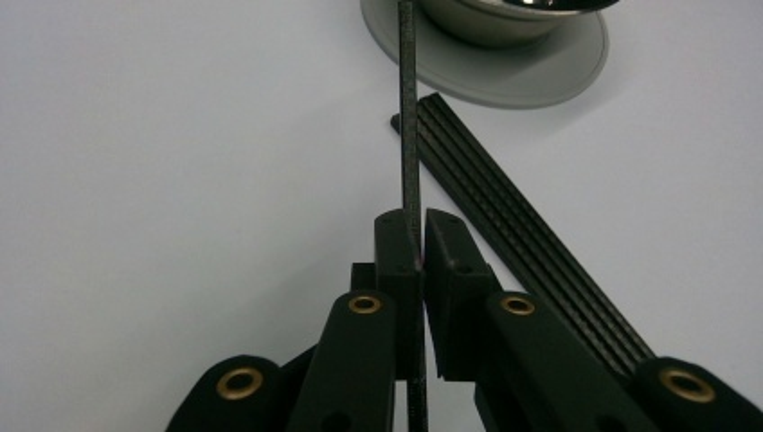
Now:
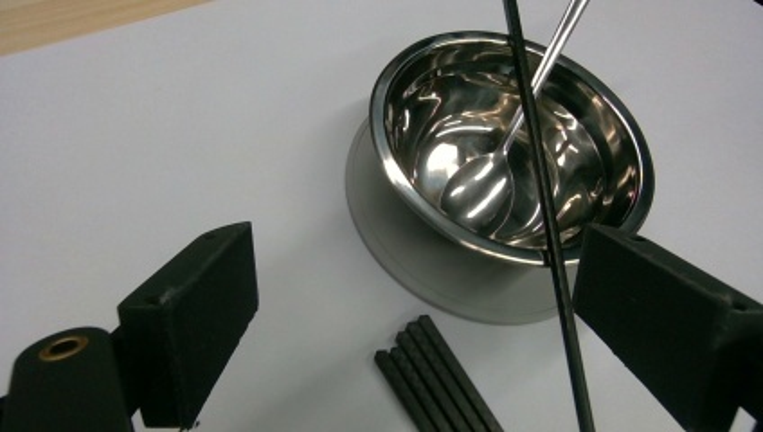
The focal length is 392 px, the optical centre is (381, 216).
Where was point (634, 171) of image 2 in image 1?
out of view
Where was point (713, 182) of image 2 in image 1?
[700, 20]
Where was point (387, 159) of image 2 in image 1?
out of view
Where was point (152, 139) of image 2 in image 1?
out of view
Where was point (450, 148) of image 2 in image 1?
out of view
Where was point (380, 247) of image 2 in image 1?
[393, 45]
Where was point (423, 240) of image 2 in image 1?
[432, 41]
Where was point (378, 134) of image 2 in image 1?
out of view
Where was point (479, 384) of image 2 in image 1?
[483, 147]
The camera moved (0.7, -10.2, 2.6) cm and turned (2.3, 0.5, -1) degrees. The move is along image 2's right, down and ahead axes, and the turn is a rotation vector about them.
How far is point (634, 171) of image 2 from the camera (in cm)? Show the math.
Same point in image 1: out of view, so can't triangulate
Depth: about 18.5 cm
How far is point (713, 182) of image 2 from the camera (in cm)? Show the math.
Same point in image 1: (700, 20)
Lens distortion: small
Without the rotation = (700, 20) rotated by (-2.3, -0.5, 1) degrees = (692, 46)
Shift in y = 46 - 182 = -136 px
Pixels from centre = 46 - 216 = -170 px
Depth = (focal length * move down - pixels from centre * move ahead) / shift = (392 * (-10.2) - (-170) * 2.6) / (-136) = (-3998.4 - (-442)) / (-136) = -3556.4 / (-136) = 26.2 cm
